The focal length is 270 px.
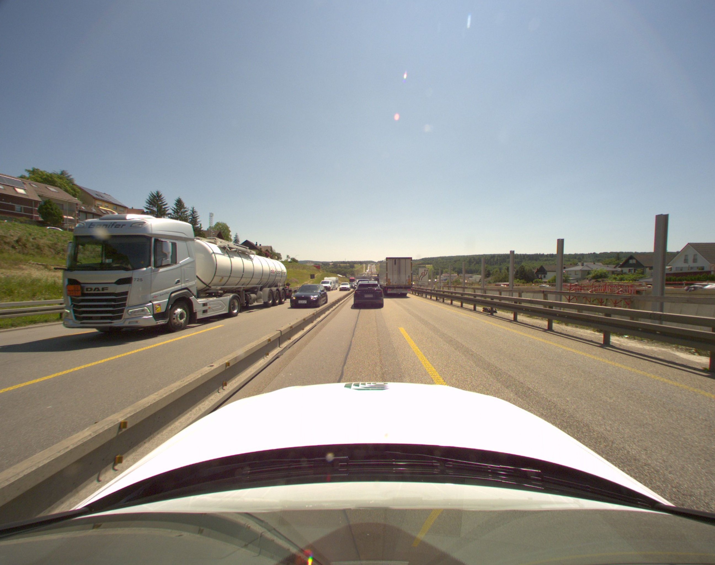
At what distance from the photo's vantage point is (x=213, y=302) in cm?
1035

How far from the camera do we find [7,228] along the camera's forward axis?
1313 inches

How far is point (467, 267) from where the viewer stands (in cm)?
2927

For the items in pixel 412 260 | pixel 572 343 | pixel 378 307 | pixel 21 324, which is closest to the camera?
pixel 572 343

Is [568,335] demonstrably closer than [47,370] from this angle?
No

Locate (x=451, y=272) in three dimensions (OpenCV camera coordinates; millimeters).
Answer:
(11512, -1048, 34722)

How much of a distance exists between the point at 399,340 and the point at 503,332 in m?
3.42

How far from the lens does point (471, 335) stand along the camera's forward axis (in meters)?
7.45

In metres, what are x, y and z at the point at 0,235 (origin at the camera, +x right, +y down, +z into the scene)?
(-41.95, -5.17, 30.99)

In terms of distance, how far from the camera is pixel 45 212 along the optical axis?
4716 cm

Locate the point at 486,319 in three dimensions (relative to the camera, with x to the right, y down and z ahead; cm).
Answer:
(497, 152, 1070)

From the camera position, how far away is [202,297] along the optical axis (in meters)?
9.94

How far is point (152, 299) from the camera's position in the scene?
8053mm

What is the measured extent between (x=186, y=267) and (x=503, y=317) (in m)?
12.0

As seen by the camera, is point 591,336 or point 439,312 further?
point 439,312

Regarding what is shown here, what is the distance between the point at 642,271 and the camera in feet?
260

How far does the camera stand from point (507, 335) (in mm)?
7478

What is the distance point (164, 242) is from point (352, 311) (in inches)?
330

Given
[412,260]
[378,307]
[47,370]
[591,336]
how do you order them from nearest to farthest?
[47,370], [591,336], [378,307], [412,260]

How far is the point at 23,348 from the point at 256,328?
540 centimetres

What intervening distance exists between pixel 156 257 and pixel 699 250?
106776 millimetres

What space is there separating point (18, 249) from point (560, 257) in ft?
179
